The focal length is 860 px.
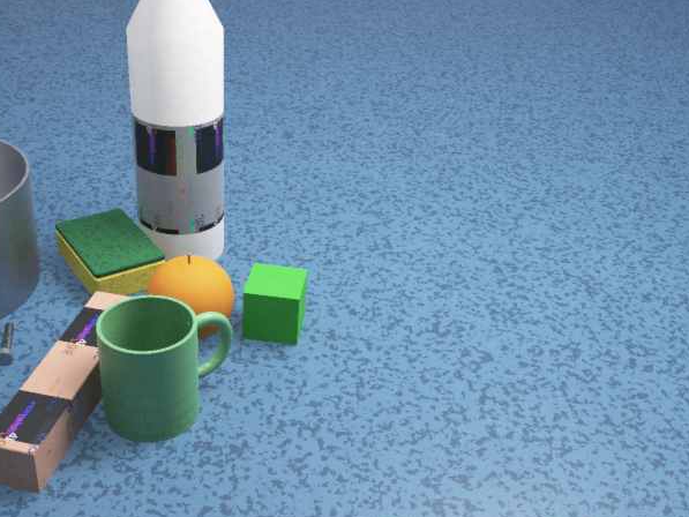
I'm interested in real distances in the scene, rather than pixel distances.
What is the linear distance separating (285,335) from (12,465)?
26.3 centimetres

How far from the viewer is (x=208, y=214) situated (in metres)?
0.845

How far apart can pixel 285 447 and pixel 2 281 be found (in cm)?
30.3

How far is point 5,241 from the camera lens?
0.740 meters

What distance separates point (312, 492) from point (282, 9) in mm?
1257

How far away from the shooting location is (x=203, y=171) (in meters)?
0.817

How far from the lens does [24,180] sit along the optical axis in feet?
2.480

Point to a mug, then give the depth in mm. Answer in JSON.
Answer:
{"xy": [157, 379], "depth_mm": 621}

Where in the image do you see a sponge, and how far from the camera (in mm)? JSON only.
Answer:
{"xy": [109, 253], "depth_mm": 814}

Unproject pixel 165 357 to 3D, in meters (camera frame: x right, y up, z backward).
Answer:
(-0.129, -0.071, -0.614)

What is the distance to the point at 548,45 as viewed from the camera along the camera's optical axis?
5.215 feet

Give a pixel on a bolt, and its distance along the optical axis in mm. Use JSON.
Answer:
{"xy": [5, 351], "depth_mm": 707}

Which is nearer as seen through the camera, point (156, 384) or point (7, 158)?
point (156, 384)

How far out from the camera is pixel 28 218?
773 mm

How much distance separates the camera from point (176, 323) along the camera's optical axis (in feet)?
2.215

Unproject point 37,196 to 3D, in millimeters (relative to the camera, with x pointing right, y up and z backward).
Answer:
(-353, 71, -970)

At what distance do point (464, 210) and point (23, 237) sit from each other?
49.8 centimetres

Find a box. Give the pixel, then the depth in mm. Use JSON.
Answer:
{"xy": [47, 406], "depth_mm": 619}

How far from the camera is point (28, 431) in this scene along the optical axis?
0.597 meters
